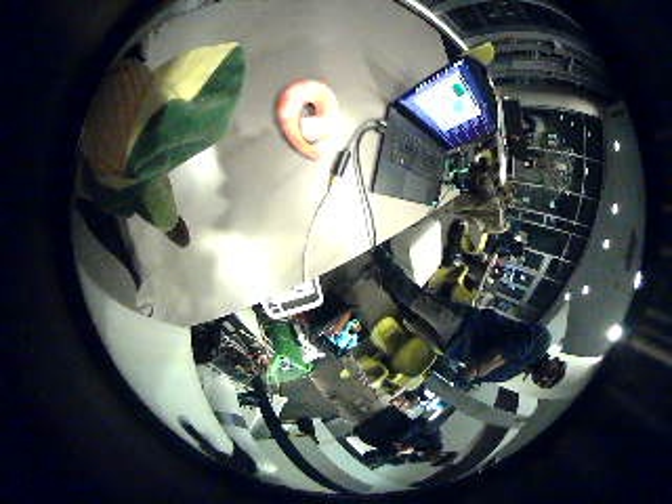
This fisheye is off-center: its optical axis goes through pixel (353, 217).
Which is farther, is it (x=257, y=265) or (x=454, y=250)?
(x=454, y=250)

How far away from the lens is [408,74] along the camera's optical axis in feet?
1.334

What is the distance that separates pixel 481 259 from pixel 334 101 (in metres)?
3.630

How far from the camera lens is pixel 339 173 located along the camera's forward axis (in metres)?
0.336

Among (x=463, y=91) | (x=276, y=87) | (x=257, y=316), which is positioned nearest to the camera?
(x=276, y=87)

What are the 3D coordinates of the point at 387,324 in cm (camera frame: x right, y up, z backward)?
(40.5, -151.4, -176.2)

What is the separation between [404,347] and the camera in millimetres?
1392

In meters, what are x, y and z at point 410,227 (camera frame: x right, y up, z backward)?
(0.508, -0.172, -1.436)

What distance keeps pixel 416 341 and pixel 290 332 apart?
1399 mm

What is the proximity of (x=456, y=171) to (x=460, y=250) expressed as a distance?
102.61 inches

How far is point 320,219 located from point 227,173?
210 mm

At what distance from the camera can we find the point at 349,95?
12.76 inches

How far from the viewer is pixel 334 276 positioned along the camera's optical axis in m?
1.235

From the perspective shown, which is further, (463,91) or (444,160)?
(444,160)

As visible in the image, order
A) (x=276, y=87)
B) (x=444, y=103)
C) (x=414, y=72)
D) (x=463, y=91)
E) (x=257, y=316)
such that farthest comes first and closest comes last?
(x=257, y=316), (x=414, y=72), (x=444, y=103), (x=463, y=91), (x=276, y=87)

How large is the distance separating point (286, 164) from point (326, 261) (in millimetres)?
243

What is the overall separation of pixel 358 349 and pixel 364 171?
8.261ft

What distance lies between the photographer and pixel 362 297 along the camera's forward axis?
1.462m

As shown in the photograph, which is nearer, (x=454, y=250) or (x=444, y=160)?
(x=444, y=160)

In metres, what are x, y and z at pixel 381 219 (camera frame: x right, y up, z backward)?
(0.072, -0.029, -0.457)

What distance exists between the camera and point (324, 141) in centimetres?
32.1

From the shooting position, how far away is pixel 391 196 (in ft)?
1.447

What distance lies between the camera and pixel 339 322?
3.579 feet
